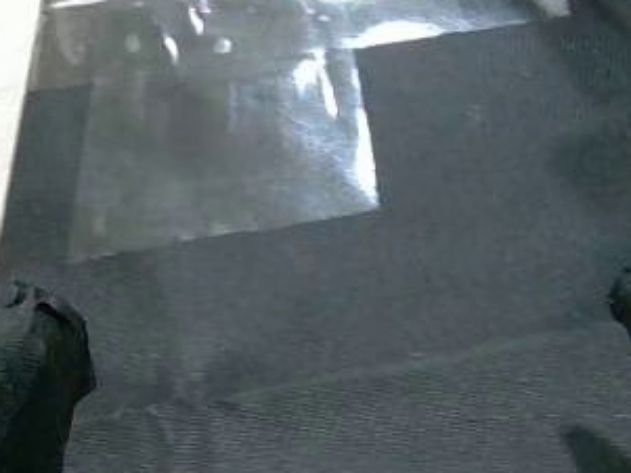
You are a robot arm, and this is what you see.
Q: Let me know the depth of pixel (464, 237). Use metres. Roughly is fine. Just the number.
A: 0.14
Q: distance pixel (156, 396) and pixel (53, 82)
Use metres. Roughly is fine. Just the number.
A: 0.08
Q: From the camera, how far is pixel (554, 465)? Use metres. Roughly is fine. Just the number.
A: 0.11
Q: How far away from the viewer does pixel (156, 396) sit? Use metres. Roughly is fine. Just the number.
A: 0.13
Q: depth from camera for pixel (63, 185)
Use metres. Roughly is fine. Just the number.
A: 0.16
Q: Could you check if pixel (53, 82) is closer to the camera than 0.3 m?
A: Yes.
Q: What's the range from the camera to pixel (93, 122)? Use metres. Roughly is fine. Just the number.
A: 0.17
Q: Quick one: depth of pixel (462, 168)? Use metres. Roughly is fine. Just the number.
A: 0.15
